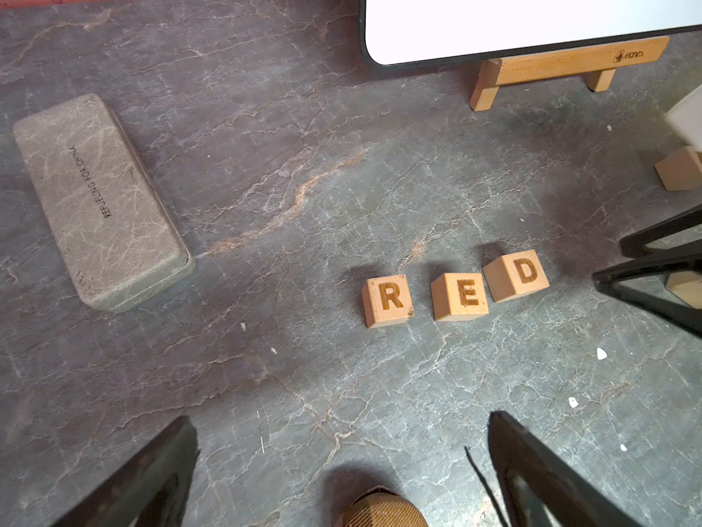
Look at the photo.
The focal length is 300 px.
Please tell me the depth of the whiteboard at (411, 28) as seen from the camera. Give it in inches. Looks like 9.4 inches.
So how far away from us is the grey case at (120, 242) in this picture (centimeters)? I'd estimate 20.2 centimeters.
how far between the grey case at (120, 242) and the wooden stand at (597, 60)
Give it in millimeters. Straight line: 437 millimeters.
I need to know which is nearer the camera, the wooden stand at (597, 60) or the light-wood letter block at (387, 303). The nearer one is the light-wood letter block.
